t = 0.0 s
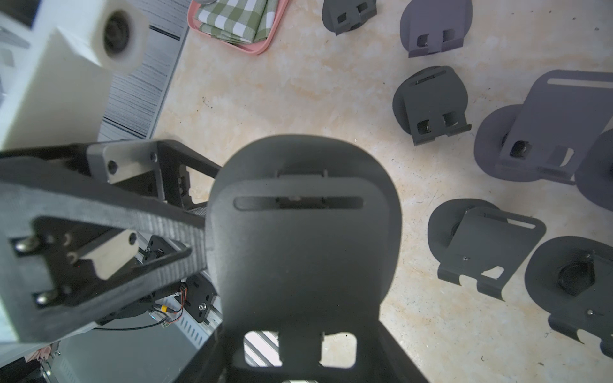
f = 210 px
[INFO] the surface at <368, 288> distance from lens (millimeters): 71
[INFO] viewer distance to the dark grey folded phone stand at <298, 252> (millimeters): 68
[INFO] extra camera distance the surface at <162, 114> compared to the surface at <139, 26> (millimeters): 371
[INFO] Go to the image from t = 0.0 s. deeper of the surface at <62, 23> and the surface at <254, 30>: surface at <254, 30>
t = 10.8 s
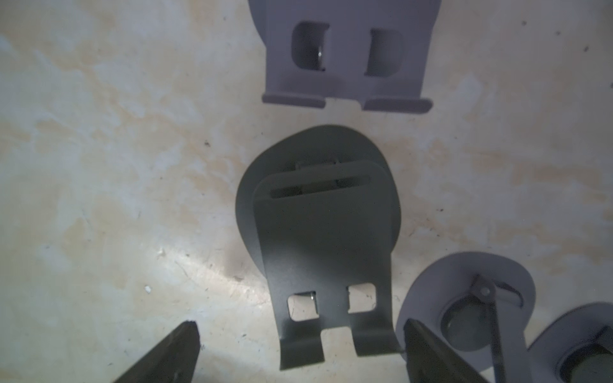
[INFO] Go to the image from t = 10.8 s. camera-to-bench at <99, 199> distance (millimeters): 105
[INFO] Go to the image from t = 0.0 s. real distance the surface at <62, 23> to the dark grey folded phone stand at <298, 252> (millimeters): 129
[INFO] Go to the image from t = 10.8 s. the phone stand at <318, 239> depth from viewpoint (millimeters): 96
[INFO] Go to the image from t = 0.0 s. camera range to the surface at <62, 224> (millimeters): 85
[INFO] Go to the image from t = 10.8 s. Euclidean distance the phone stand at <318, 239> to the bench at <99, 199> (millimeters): 108
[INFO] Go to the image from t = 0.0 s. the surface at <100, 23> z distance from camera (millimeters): 90
